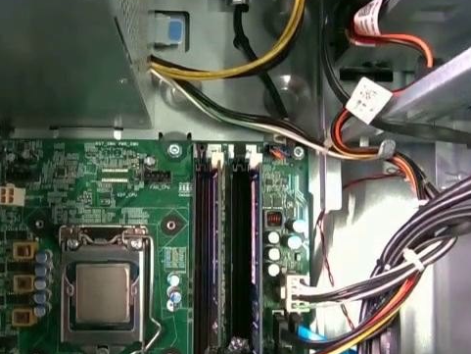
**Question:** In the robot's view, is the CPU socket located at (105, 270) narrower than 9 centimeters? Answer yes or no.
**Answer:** Yes.

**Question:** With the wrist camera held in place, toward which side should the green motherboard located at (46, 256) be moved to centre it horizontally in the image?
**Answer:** Right.

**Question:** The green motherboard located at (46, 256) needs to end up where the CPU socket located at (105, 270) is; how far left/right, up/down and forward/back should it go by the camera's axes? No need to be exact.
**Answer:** Right 3 centimeters, then down 1 centimeter, then forward 0 centimeters.

